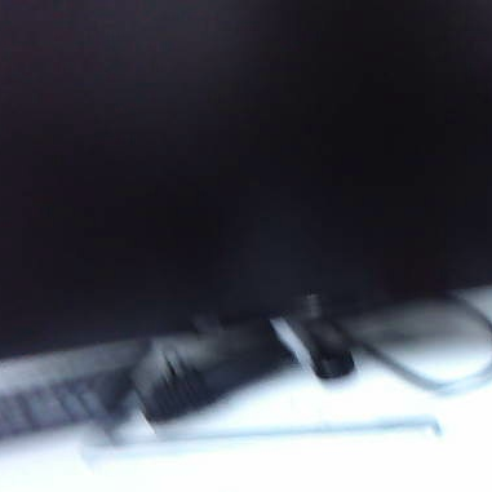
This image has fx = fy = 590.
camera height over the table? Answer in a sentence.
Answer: It's 233 mm up.
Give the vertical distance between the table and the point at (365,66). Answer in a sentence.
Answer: It's 244 mm up.
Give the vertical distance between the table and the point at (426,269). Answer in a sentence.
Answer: Its height is 103 mm.
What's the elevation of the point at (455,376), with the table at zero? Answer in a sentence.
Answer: Its height is 0 mm.
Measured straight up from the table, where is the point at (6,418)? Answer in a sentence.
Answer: Its height is 22 mm.
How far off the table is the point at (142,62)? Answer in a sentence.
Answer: Its height is 285 mm.
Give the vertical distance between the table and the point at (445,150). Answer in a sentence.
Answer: It's 182 mm up.
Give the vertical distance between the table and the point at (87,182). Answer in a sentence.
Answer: Its height is 216 mm.
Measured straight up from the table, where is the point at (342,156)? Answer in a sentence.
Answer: It's 193 mm up.
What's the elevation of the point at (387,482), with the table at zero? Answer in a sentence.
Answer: Its height is 0 mm.
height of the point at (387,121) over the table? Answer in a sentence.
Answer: It's 208 mm up.
